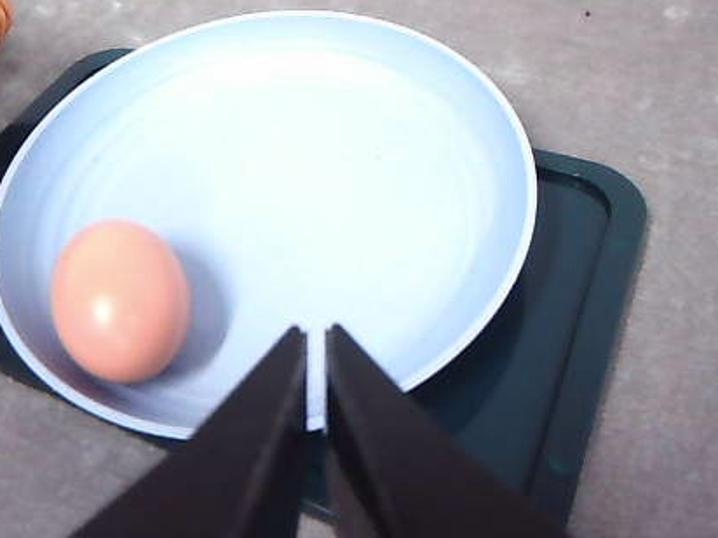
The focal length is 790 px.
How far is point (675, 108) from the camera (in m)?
0.334
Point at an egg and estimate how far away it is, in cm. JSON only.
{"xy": [117, 284], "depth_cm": 24.1}
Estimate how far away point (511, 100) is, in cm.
34.8
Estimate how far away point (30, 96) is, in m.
0.385
